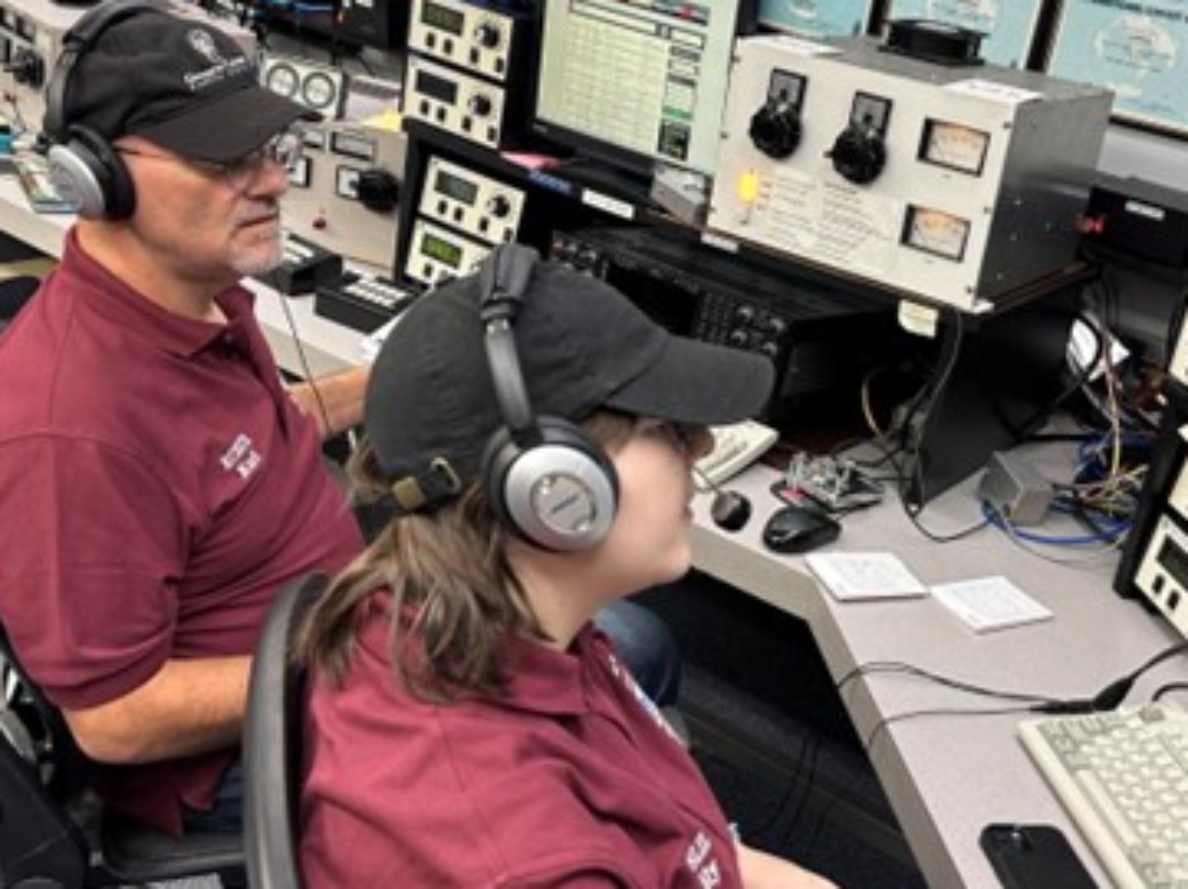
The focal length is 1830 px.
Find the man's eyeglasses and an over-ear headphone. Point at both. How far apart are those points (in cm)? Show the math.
Man's eyeglasses: pixel (235, 166), depth ≈ 157.5 cm
Over-ear headphone: pixel (538, 446), depth ≈ 106.5 cm
Offset across the image ≈ 38.0 cm
Depth offset = 157.5 − 106.5 = 51.0 cm
Distance = √(offset across the image² + depth offset²) = √(38.0² + 51.0²) = 63.6 cm
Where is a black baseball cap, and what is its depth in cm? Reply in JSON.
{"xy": [554, 367], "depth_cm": 111.5}
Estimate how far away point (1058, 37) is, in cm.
235.4
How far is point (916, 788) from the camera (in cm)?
143.3
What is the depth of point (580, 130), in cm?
214.7
